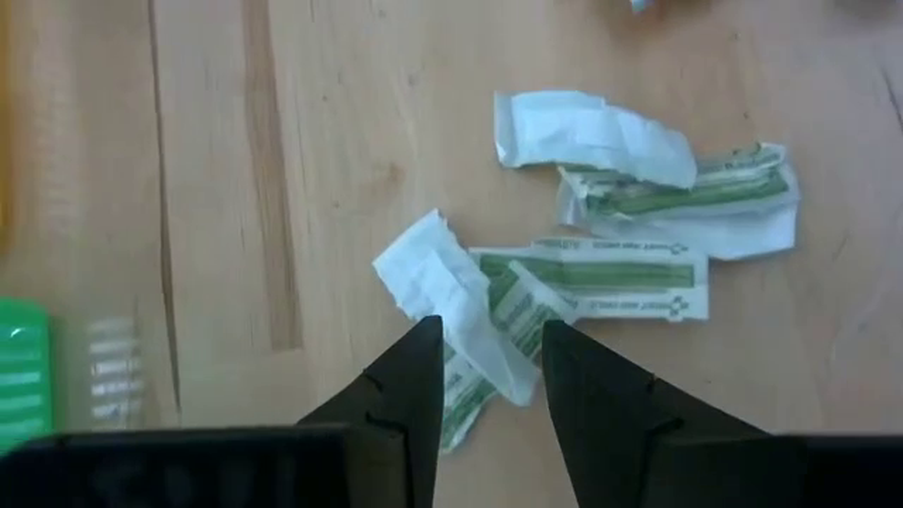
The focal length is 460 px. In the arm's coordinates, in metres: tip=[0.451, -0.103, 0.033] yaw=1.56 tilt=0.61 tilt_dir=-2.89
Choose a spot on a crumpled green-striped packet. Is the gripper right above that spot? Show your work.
Crumpled green-striped packet: pixel (471, 318)
Going straight down, the gripper lands at: (501, 340)
Offset right in the image ≈ -0.008 m
Offset up in the image ≈ 0.006 m
Image right, in the arm's axes = (cos(yaw), sin(yaw)) = (cos(1.56), sin(1.56)) = (0.011, 1.000)
Image up, in the arm's axes = (-sin(yaw), cos(yaw)) = (-1.000, 0.011)
Move = offset right × image right + offset up × image up = -0.008 × (0.011, 1.000) + 0.006 × (-1.000, 0.011) = (-0.006, -0.008) m
Goal = tip + move = (0.451, -0.103) + (-0.006, -0.008) = (0.445, -0.111) m
Distance to move = √((-0.006)² + (-0.008)²) = 0.010 m
Lined up (within 0.02 m)? 0.010 < 0.02, so yes
